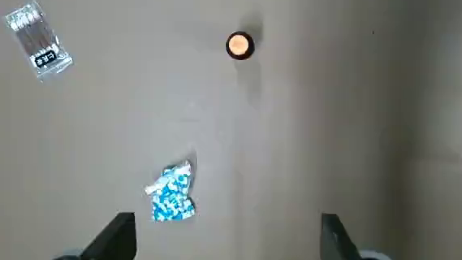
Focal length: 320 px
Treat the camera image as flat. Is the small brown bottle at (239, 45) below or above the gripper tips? above
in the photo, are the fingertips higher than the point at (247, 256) yes
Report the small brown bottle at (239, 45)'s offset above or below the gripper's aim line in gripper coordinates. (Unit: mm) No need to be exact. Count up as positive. 114
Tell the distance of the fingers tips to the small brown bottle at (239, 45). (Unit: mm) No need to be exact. 344
